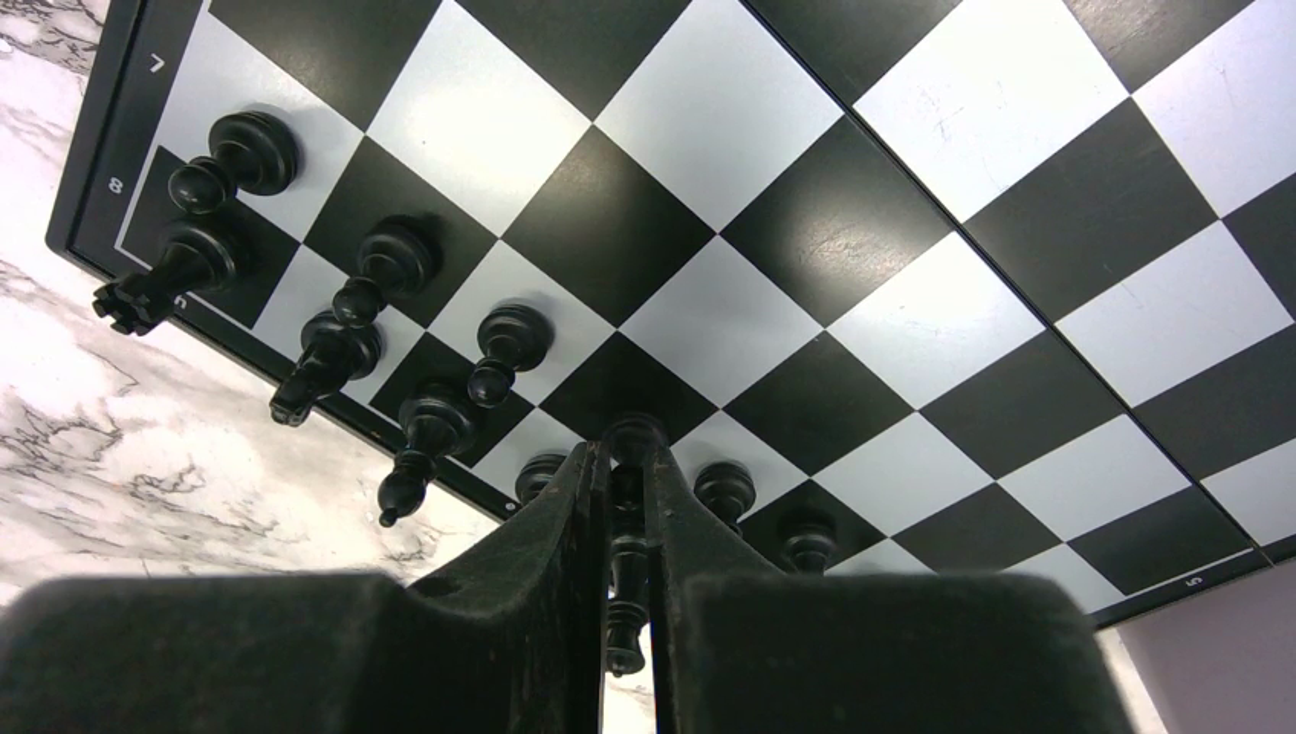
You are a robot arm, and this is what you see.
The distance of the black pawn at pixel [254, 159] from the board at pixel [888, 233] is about 4.8 inches.
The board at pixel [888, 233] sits 5.0 inches from the camera.
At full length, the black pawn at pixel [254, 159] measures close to 0.9 inches.
